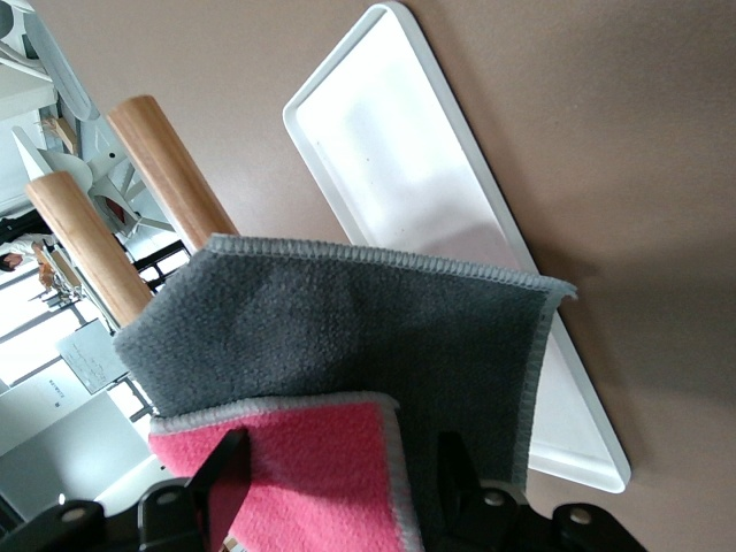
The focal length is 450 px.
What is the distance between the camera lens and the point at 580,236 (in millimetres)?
160

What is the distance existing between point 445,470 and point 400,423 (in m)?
0.02

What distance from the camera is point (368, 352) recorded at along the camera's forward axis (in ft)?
0.47

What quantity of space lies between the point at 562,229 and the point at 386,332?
77mm

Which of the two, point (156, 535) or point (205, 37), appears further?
point (205, 37)

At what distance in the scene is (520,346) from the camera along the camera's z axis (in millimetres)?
152

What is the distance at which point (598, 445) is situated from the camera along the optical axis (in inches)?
8.09

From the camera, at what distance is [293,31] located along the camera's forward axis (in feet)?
0.68

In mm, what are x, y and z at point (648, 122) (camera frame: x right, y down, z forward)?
(78, -45, 125)

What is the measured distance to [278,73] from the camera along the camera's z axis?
23.2 cm

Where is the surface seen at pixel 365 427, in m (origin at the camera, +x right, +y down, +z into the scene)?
(-0.002, 0.044, 0.134)

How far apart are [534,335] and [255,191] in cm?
23.6

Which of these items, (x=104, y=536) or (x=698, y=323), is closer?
(x=104, y=536)

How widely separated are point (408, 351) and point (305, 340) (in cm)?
3.4

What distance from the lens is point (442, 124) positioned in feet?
0.56

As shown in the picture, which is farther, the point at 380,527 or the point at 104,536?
the point at 380,527

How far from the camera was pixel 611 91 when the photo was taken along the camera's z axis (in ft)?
0.42

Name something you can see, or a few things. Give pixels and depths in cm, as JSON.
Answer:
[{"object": "small white tray", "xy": [415, 194], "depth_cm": 20.4}, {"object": "cloth", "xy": [346, 335], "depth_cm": 13.8}]
